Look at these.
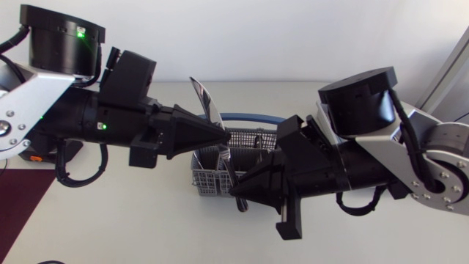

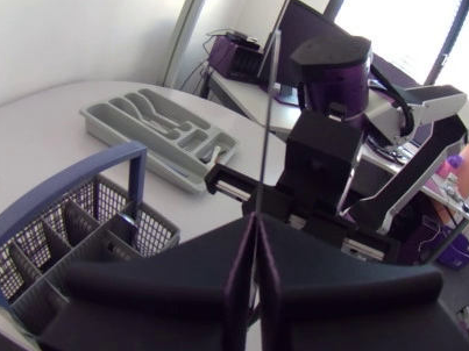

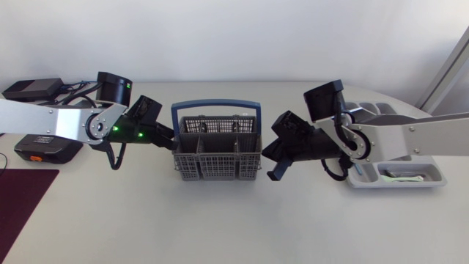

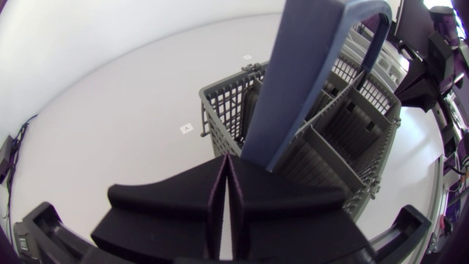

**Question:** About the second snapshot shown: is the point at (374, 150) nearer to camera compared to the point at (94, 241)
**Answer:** no

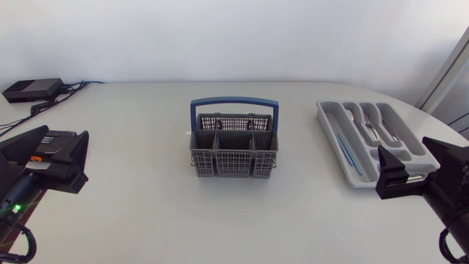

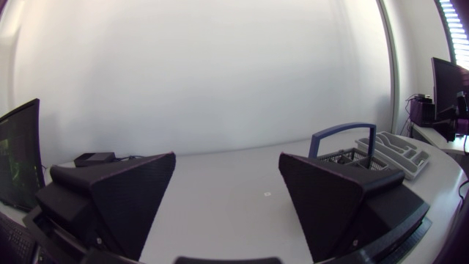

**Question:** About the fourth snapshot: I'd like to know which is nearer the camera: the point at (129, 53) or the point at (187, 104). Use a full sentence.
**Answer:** Depth-wise, of the point at (129, 53) and the point at (187, 104), the nearer is the point at (187, 104).

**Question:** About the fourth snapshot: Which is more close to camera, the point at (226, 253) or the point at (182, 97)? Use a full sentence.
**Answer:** The nearer to the camera, of the point at (226, 253) and the point at (182, 97), is the point at (226, 253).

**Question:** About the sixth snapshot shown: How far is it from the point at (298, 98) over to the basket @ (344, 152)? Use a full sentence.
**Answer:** The real-world distance between the point at (298, 98) and the basket @ (344, 152) is approximately 1.5 feet.

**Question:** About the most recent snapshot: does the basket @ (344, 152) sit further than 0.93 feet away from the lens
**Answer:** yes

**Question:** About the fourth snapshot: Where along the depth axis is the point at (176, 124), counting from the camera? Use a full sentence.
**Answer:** The camera is separated from the point at (176, 124) by 0.8 feet.

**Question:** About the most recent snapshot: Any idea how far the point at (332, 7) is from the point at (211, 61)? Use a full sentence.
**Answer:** The real-world distance between the point at (332, 7) and the point at (211, 61) is approximately 2.9 feet.

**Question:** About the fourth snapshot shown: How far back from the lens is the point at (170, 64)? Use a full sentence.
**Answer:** The distance between the lens and the point at (170, 64) is 1.2 feet.

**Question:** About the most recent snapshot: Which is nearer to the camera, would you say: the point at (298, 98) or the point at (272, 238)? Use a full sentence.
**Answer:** Of the point at (298, 98) and the point at (272, 238), the one in front from the camera's view is the point at (272, 238).

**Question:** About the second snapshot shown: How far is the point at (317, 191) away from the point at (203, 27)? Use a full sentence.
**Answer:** The vector from the point at (317, 191) to the point at (203, 27) has a length of 5.3 feet.

